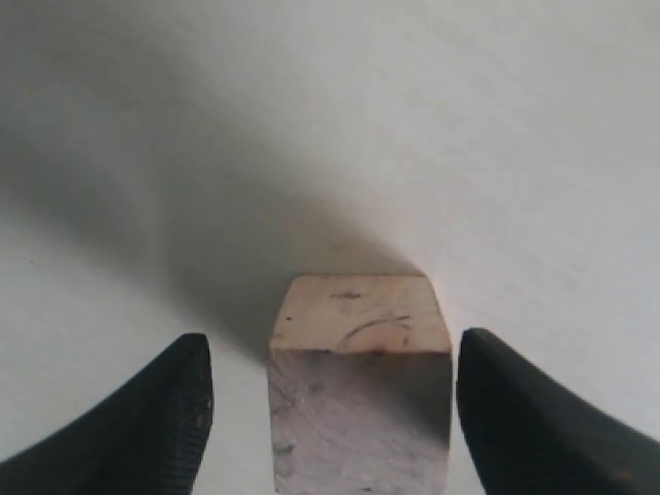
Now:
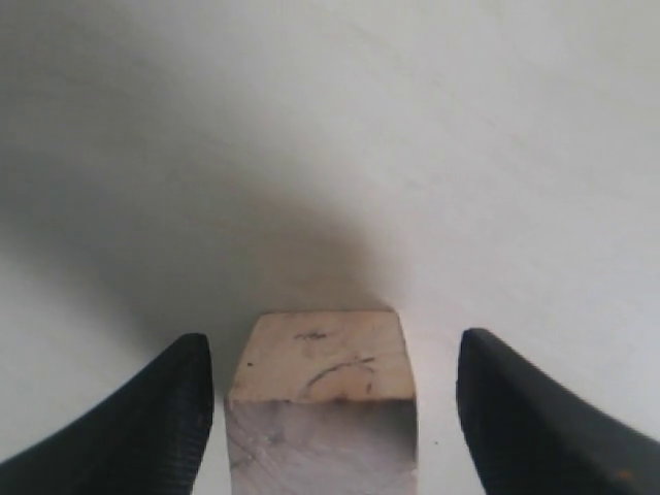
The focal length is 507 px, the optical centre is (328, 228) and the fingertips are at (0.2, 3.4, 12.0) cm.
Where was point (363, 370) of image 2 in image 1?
[399, 326]
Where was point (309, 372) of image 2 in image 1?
[347, 327]
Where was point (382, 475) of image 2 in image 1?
[416, 426]
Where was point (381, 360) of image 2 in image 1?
[415, 318]
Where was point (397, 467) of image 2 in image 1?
[431, 418]
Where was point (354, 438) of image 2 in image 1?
[390, 389]
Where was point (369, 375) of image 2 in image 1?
[405, 331]
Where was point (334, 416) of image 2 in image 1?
[371, 367]
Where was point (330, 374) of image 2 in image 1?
[367, 329]
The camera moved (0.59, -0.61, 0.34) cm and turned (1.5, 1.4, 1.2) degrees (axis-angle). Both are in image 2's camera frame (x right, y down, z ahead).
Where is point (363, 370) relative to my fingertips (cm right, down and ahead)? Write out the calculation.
Match in image 1: (399, 326)
Lens distortion: small
Without the rotation = (399, 326) rotated by (-1.5, -1.4, -1.2) degrees = (389, 338)
Parallax in y = 338 − 370 = -32 px
Pixels from centre = 338 − 228 = 110 px
Depth = (focal length × move down − pixels from centre × move ahead) / parallax = (507 × (-0.61) − 110 × 0.34) / (-32) = (-309.27 − 37.4) / (-32) = -346.67 / (-32) = 10.8 cm
Right of the camera = (x − centre x) × depth / focal length = (363 − 328) × 10.8 / 507 = 0.7 cm
Down from the camera = (y − centre y) × depth / focal length = (370 − 228) × 10.8 / 507 = 3.0 cm
From the fingertips = (right, down, depth) − fingertips = (0.7, 3.0, 10.8) − (0.2, 3.4, 12.0) = (0.5, -0.4, -1.2) cm
Between the fingers? yes
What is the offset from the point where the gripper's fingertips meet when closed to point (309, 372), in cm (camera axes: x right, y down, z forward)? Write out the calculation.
Match in image 1: (347, 327)
Lens distortion: small
Without the rotation = (347, 327) rotated by (-1.5, -1.4, -1.2) degrees = (337, 340)
Parallax in y = 340 − 372 = -32 px
Pixels from centre = 340 − 228 = 112 px
Depth = (focal length × move down − pixels from centre × move ahead) / parallax = (507 × (-0.61) − 112 × 0.34) / (-32) = (-309.27 − 38.08) / (-32) = -347.35 / (-32) = 10.9 cm
Right of the camera = (x − centre x) × depth / focal length = (309 − 328) × 10.9 / 507 = -0.4 cm
Down from the camera = (y − centre y) × depth / focal length = (372 − 228) × 10.9 / 507 = 3.1 cm
From the fingertips = (right, down, depth) − fingertips = (-0.4, 3.1, 10.9) − (0.2, 3.4, 12.0) = (-0.6, -0.3, -1.1) cm
Between the fingers? yes
